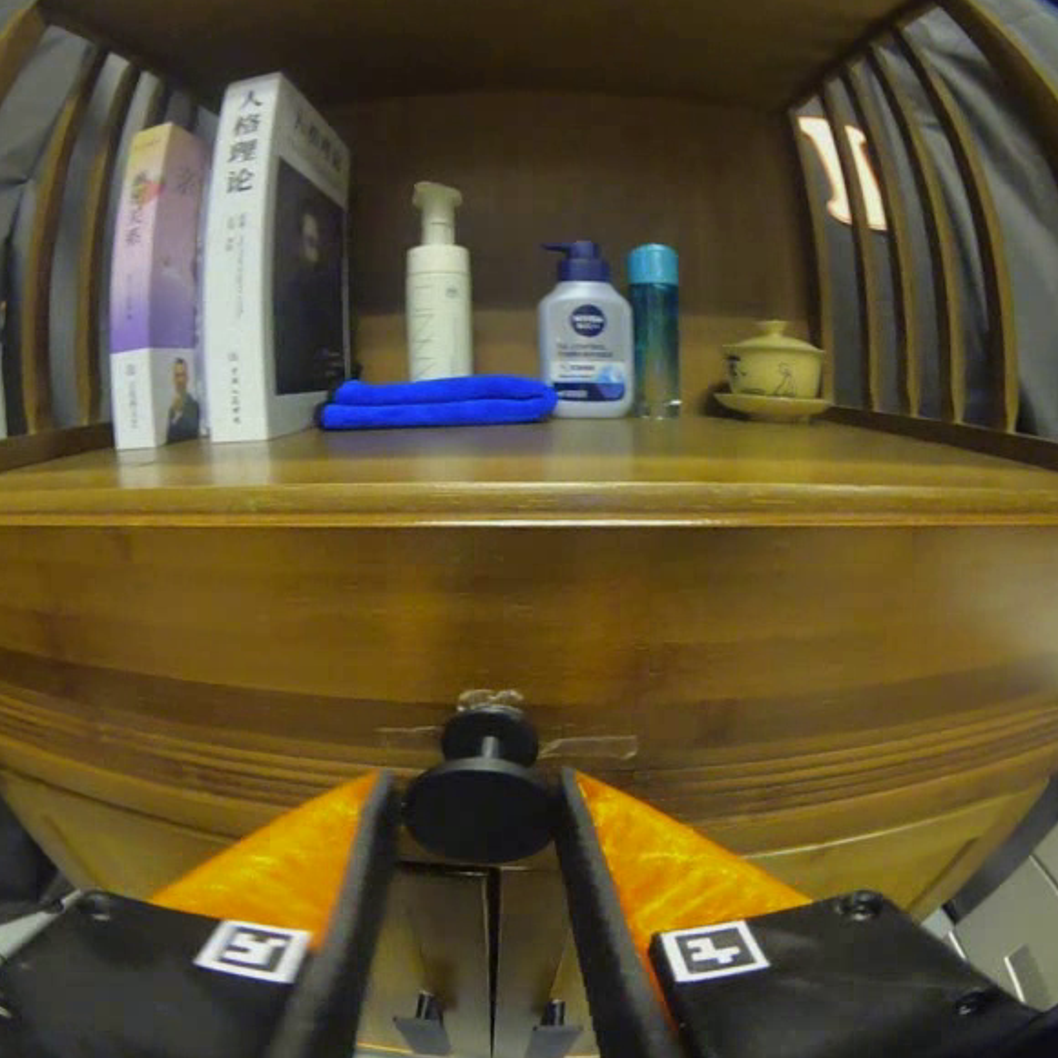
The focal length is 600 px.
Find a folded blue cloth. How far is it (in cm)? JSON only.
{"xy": [438, 394], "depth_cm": 33.2}
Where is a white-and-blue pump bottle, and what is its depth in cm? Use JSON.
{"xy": [586, 332], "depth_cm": 36.0}
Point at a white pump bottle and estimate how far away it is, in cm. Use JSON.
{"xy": [438, 285], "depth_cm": 36.6}
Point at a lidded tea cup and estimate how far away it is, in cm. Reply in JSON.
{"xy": [774, 369], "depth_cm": 36.9}
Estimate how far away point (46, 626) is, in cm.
17.4
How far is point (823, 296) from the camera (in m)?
0.42
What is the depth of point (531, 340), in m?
0.48
